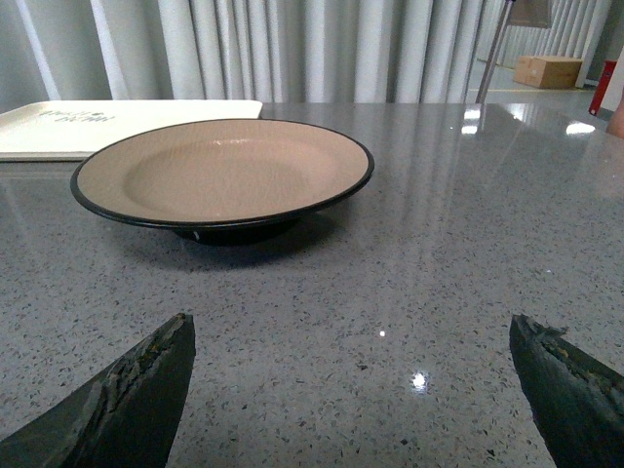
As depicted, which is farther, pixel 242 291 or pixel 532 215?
pixel 532 215

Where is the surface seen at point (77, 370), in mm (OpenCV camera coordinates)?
(-112, 63, 184)

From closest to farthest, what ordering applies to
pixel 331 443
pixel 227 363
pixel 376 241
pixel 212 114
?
1. pixel 331 443
2. pixel 227 363
3. pixel 376 241
4. pixel 212 114

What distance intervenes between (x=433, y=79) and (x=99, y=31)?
22.55 inches

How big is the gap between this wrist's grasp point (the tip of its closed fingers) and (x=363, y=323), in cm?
11.6

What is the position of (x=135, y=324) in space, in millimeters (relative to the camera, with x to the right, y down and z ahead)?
(-97, 47, 211)

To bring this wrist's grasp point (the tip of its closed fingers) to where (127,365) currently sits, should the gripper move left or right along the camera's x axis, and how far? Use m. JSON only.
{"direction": "left", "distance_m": 0.045}

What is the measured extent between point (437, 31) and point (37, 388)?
2.402 ft

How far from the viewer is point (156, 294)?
232 millimetres

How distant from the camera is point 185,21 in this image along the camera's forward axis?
634 millimetres

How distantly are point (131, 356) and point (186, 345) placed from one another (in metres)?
0.017

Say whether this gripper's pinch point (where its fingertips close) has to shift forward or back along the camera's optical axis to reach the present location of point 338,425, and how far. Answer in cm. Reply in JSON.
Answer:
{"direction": "forward", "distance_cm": 6.0}

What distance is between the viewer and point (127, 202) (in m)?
0.263

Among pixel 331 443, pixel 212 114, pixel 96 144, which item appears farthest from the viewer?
pixel 212 114

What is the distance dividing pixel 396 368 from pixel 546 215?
0.756ft

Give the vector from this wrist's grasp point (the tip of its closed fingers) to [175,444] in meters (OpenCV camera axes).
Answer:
(-0.062, 0.059, 0.052)

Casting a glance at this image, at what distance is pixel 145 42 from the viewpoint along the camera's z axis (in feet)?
2.197

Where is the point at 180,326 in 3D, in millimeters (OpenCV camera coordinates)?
(-31, 21, 91)

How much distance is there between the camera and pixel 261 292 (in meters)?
0.235

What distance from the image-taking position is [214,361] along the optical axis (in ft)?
0.616

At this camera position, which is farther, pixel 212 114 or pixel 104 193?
pixel 212 114

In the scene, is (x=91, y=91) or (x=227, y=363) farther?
(x=91, y=91)

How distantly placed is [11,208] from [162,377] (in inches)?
13.59

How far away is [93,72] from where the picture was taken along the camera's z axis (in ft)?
2.307

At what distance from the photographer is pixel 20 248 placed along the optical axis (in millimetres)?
278

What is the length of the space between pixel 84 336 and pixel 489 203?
328 mm

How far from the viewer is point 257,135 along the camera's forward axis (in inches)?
14.89
